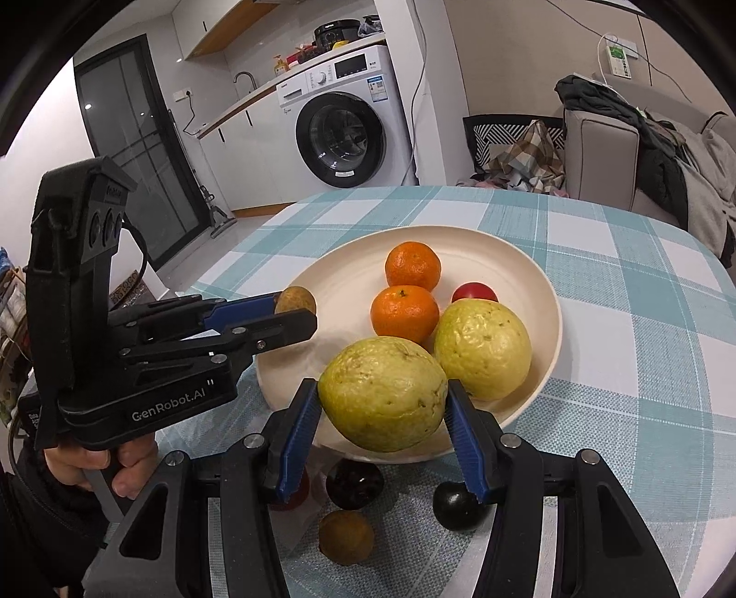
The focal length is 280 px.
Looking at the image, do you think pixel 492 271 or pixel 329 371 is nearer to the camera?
pixel 329 371

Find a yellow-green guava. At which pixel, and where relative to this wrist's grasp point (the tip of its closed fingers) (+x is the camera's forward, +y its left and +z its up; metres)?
[483, 350], offset (-0.012, -0.044, 0.023)

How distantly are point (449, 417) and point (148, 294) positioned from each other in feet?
5.619

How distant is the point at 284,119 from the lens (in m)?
1.150

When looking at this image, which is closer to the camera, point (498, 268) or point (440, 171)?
point (498, 268)

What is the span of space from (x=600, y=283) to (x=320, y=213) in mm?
373

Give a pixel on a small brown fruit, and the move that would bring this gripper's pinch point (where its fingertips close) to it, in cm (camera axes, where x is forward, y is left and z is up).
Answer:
(296,301), offset (4.3, 5.4, 4.7)

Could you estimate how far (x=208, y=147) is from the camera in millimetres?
1735

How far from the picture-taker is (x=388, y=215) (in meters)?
0.340

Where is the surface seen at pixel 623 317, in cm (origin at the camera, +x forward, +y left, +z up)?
(15.4, -18.2, 0.1)

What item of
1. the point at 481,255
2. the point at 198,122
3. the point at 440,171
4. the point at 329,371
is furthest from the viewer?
the point at 198,122

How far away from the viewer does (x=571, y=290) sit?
0.609 feet

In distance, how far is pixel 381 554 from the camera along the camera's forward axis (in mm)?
98

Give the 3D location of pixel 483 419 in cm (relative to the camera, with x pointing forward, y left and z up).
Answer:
(8.4, -3.4, -3.3)

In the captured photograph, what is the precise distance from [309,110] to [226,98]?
66.62 inches

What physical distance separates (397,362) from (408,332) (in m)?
0.066

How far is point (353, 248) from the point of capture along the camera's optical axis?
24.9 cm

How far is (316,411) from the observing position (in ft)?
0.332

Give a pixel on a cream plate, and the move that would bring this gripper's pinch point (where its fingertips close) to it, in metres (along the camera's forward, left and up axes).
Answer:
[529, 272], offset (0.047, -0.103, 0.069)

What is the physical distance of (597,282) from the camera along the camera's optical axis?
18.4 centimetres
